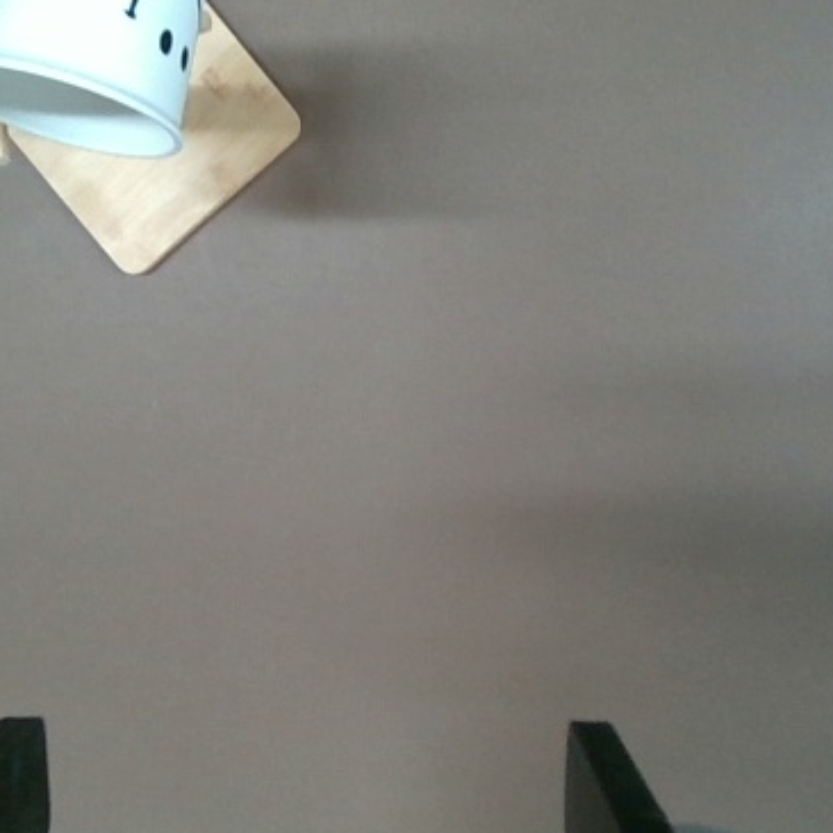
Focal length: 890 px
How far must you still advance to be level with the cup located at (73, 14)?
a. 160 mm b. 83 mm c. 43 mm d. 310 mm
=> a
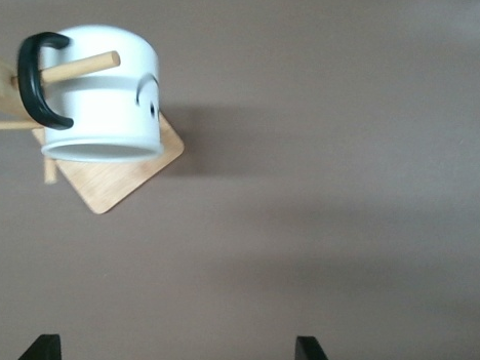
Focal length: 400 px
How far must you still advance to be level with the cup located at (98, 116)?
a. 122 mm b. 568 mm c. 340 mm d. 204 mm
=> a
